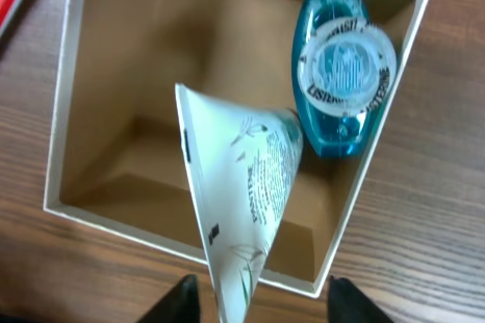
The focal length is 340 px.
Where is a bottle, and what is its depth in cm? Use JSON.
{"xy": [343, 54], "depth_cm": 14.4}
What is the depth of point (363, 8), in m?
0.14
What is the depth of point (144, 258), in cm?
33.4
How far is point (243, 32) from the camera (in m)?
0.27
